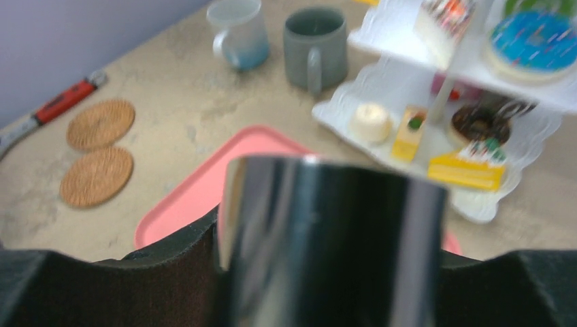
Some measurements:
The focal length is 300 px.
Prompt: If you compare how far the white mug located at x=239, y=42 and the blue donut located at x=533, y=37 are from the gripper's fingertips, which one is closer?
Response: blue donut

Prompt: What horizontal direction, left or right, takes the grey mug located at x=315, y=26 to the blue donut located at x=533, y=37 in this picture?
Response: right

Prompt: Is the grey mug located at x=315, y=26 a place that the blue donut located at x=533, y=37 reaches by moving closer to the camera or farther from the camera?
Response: farther

